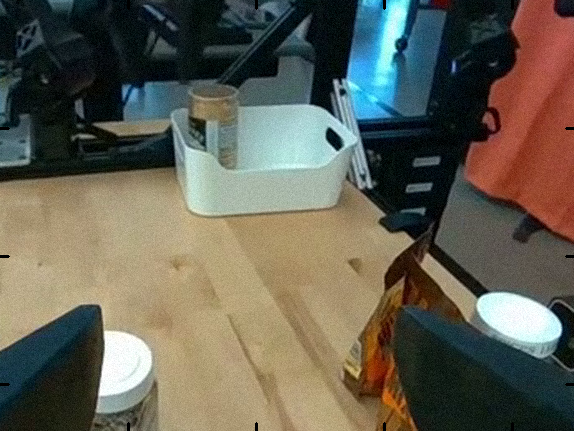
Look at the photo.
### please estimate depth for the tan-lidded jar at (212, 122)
About 60.2 centimetres

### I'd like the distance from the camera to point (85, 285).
About 46.3 centimetres

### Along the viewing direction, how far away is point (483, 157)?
About 249.2 centimetres

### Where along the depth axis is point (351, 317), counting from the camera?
About 47.5 centimetres

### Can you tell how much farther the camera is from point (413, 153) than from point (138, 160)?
About 16.3 centimetres

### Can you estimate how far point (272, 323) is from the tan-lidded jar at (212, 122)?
About 25.5 centimetres

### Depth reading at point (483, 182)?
About 251.0 centimetres

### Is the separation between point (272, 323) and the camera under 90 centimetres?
Yes

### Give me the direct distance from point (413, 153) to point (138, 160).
About 40.6 centimetres

